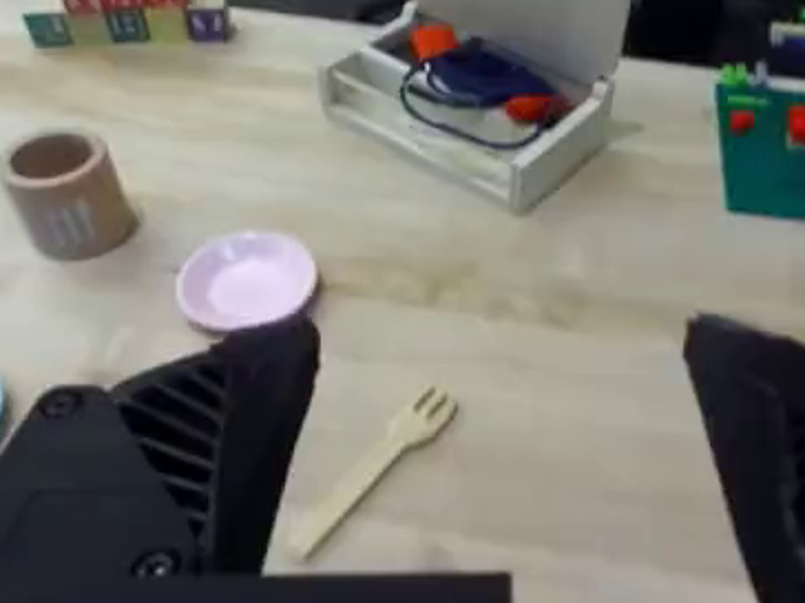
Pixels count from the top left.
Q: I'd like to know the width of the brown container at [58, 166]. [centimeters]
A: Approximately 5.5 centimeters.
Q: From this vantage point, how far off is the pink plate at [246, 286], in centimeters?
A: Somewhere near 47.2 centimeters.
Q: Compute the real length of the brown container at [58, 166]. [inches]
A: About 3.1 inches, I think.
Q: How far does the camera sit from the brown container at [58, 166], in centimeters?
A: Estimated at 48.9 centimeters.
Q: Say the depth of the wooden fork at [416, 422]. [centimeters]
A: Its depth is about 41.2 centimeters.
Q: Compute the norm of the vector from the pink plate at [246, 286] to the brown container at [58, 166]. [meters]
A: About 0.140 meters.
